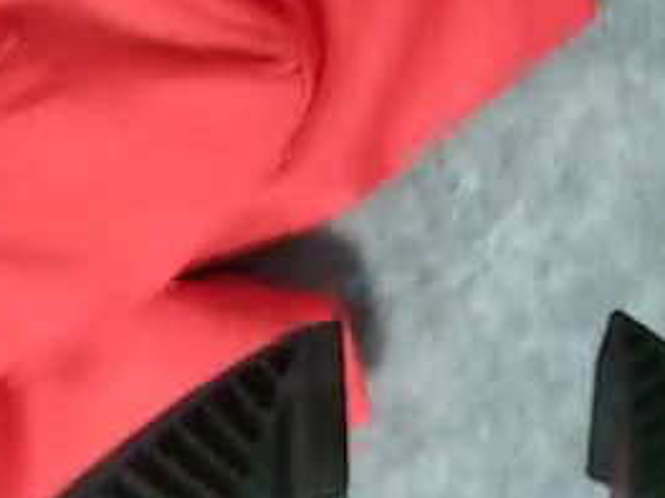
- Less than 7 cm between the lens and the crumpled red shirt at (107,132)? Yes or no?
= no
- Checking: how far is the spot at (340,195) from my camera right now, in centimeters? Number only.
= 18.9
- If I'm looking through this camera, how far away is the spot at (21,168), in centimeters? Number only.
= 17.4
